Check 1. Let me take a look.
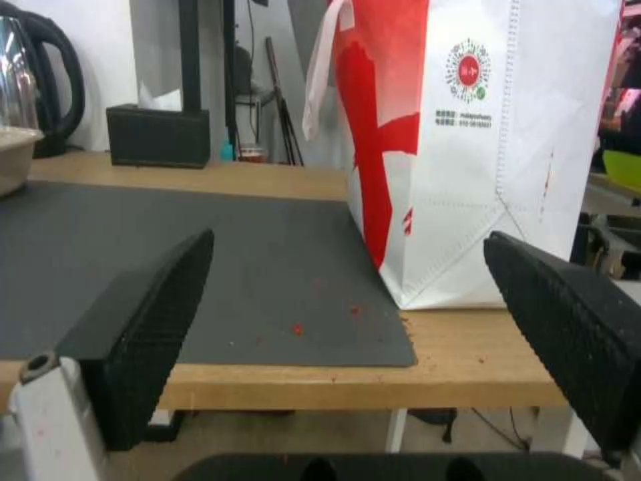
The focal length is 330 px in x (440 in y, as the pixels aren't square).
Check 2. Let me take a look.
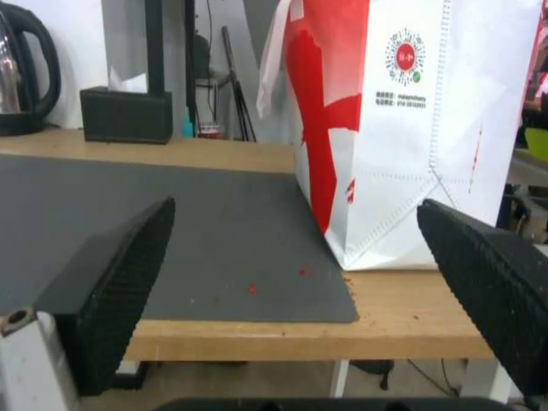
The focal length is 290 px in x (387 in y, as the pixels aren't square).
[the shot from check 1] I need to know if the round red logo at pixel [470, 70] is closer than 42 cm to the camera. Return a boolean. True
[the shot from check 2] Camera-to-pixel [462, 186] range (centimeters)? About 33.8 cm.
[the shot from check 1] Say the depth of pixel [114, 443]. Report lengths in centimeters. About 7.1 cm.
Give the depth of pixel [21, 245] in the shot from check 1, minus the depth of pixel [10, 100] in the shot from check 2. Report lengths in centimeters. -30.1 cm.
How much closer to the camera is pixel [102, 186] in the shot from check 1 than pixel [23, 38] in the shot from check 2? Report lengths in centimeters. 10.1 cm.
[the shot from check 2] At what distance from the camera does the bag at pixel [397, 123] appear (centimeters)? About 32.1 cm.
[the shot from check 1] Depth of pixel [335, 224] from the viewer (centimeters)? About 55.3 cm.
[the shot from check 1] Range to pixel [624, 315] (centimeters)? About 7.4 cm.
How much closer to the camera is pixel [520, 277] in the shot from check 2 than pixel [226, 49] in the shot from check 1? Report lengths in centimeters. 123.0 cm.
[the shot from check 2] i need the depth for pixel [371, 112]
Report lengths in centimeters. About 31.9 cm.
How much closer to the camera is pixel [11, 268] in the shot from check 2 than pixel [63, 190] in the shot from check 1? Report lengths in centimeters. 26.6 cm.
